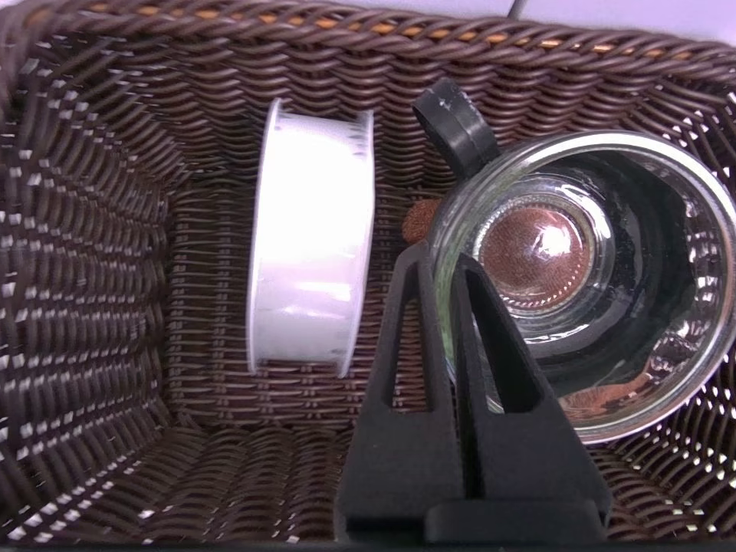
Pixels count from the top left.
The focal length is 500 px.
How far is the white tape roll at (310, 237) from me, looking through this camera, in centimetres?
Around 16 cm

Of pixel (722, 163) and pixel (24, 494), which lies nearer to the camera?
Pixel (24, 494)

Along the viewing direction, how far away is pixel (162, 461), in centimetres?
Around 21 cm

camera to pixel (61, 351) distance pls
(in centimetres)
Around 19 cm

In this image, is pixel (332, 369) over 20 cm away from the camera? Reply YES or NO.
YES

